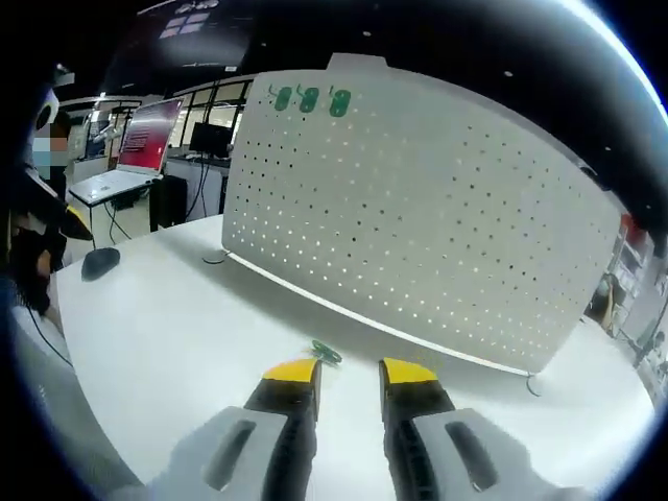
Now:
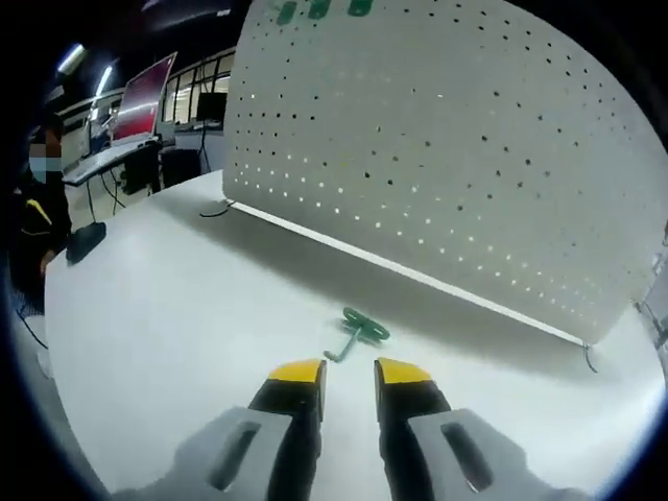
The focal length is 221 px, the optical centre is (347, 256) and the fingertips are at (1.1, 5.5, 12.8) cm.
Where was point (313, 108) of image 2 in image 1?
[303, 188]
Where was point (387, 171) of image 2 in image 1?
[362, 242]
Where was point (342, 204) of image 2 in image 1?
[318, 267]
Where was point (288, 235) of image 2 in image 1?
[274, 286]
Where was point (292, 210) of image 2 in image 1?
[278, 267]
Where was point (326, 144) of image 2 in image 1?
[308, 219]
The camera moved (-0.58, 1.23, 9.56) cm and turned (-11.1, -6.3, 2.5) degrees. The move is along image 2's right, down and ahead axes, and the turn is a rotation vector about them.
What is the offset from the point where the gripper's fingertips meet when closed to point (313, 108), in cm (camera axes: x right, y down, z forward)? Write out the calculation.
Same point in image 1: (303, 188)
Lens distortion: too large to triangulate
Depth by eye ≈ 20.5 cm
Right of the camera ≈ -3.8 cm
Down from the camera ≈ -16.6 cm
Offset = (right, down, depth) - fingertips = (-3.8, -16.6, 20.5) - (1.1, 5.5, 12.8) = (-4.9, -22.1, 7.7) cm
Is that point where the fingertips would close? no
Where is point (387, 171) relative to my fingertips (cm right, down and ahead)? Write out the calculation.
Same point in image 1: (362, 242)
Lens distortion: too large to triangulate
Depth by eye ≈ 21.3 cm
Right of the camera ≈ 4.2 cm
Down from the camera ≈ -8.7 cm
Offset = (right, down, depth) - fingertips = (4.2, -8.7, 21.3) - (1.1, 5.5, 12.8) = (3.1, -14.2, 8.5) cm
Is that point where the fingertips would close? no
